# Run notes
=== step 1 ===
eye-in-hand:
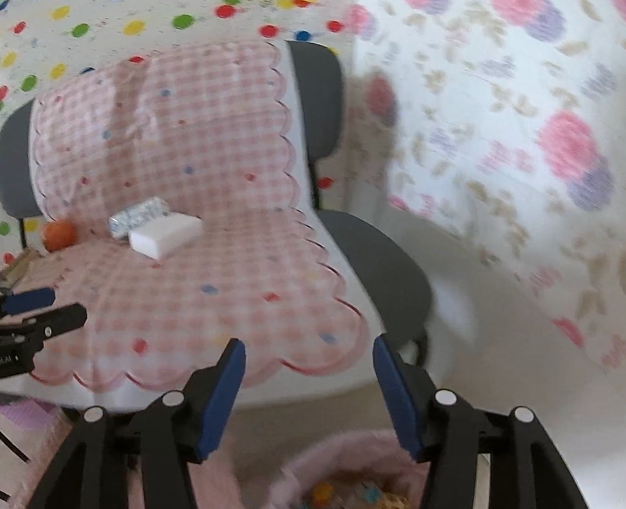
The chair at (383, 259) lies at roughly 36.4 cm from the camera.
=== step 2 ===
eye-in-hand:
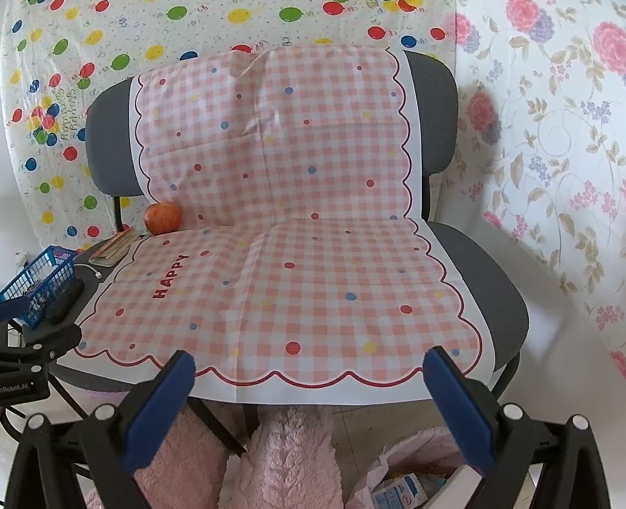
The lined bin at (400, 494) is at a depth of 33.1 cm.
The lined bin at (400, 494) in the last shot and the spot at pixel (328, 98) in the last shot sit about 70.8 cm from each other.
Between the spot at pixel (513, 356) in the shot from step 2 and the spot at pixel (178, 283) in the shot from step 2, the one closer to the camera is the spot at pixel (513, 356) in the shot from step 2.
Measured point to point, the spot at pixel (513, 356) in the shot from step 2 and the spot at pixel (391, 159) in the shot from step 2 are 40.3 cm apart.
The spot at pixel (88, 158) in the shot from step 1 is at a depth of 38.2 cm.
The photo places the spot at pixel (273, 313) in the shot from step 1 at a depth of 27.9 cm.
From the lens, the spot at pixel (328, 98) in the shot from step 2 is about 46.7 cm away.
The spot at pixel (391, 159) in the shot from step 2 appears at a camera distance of 51.3 cm.
